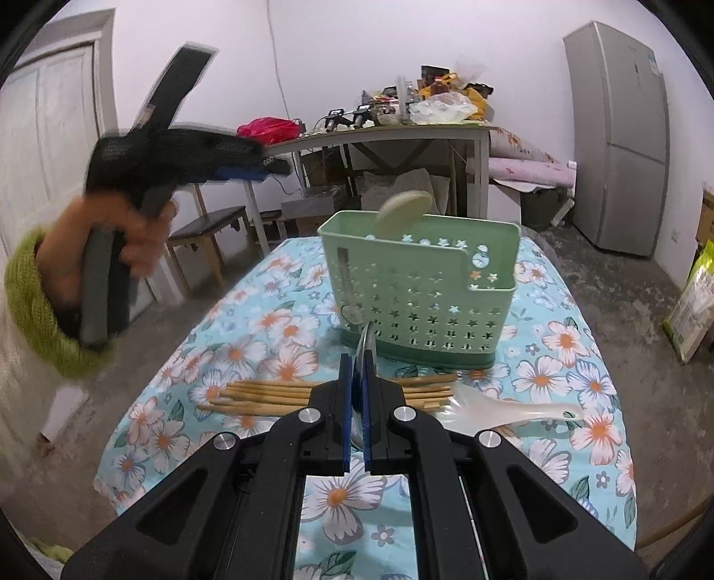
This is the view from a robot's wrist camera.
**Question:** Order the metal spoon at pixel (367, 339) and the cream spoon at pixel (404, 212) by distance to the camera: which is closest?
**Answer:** The metal spoon

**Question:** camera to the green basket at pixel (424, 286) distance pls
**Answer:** Approx. 22.5 centimeters

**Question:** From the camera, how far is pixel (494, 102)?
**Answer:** Approx. 149.1 centimeters

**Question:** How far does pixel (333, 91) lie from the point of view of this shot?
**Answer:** Approx. 186.7 centimeters

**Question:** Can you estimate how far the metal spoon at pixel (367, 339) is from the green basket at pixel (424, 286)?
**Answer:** Approx. 11.8 centimeters

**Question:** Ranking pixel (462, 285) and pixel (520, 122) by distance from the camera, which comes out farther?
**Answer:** Pixel (520, 122)

